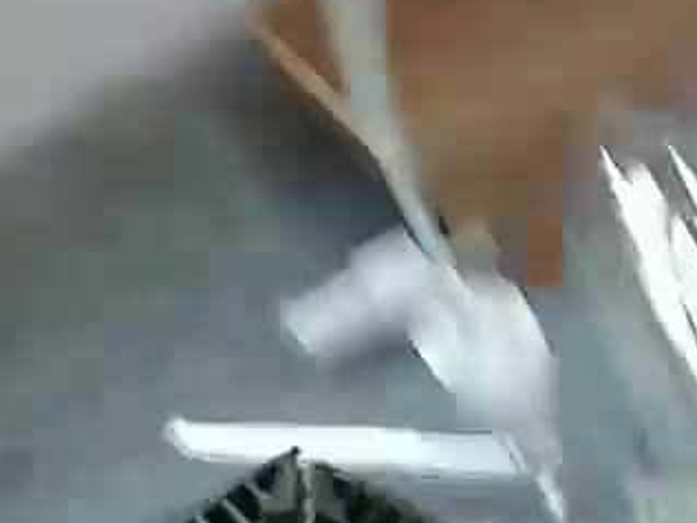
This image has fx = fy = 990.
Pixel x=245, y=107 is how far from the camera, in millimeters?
About 278 millimeters.
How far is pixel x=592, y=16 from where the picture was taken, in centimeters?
About 26.5 centimeters.
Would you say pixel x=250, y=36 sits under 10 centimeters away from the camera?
No.
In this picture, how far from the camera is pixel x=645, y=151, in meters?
About 0.207 meters.
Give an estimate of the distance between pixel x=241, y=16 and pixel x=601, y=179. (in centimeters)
About 14.9 centimeters.
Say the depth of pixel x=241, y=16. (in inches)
About 12.3 inches.
